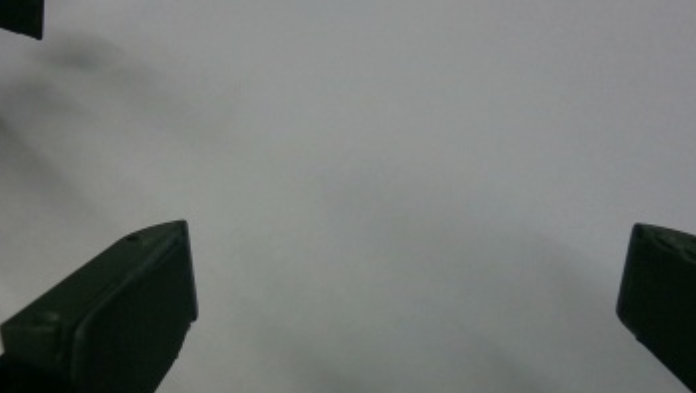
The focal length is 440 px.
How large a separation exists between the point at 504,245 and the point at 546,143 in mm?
49

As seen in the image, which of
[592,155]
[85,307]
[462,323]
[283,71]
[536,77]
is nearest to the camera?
[85,307]

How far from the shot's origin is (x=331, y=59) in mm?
209

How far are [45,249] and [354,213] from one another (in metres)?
0.115

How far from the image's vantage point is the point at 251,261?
149mm

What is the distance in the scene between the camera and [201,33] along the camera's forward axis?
0.778ft

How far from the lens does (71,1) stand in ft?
0.907

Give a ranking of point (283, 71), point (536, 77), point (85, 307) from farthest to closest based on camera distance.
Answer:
point (283, 71) → point (536, 77) → point (85, 307)

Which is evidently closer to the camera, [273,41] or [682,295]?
[682,295]

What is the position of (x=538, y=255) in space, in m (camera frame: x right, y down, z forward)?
(0.061, 0.019, 0.136)

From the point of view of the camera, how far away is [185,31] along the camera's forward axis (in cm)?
24.0

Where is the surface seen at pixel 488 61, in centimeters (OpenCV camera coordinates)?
(6.3, -6.0, 19.3)

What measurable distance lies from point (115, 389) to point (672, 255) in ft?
0.304

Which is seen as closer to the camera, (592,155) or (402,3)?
(592,155)

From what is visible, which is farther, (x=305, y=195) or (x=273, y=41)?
(x=273, y=41)

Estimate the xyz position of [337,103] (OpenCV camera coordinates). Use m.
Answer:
(-0.004, -0.040, 0.190)

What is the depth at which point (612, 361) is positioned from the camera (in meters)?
0.115

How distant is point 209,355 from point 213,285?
0.023 meters

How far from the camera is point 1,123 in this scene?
0.213 metres

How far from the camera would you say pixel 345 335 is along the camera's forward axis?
12.9cm

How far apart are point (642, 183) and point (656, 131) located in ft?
0.090

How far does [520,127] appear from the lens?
16.8 cm

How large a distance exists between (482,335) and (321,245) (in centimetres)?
5.9
